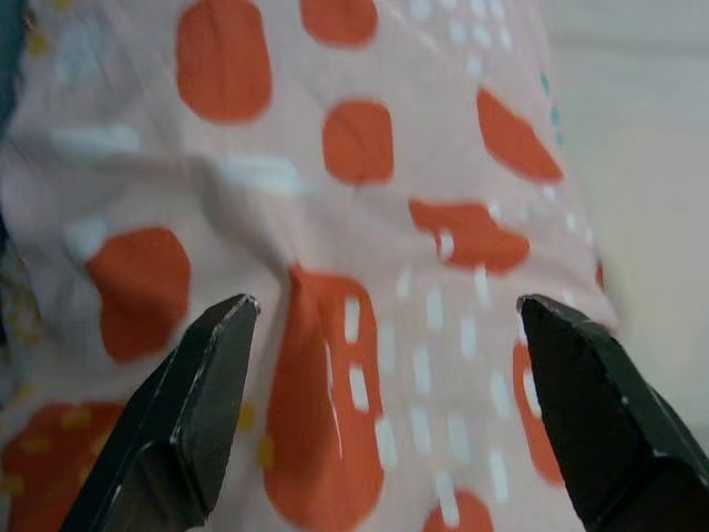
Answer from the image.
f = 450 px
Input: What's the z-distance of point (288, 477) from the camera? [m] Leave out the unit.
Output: 0.133
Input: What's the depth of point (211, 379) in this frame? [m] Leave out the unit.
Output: 0.079
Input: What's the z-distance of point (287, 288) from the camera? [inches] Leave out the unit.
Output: 5.9
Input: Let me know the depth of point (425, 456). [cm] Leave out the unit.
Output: 15.4
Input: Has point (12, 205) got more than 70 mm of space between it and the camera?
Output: yes
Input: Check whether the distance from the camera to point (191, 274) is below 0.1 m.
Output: no
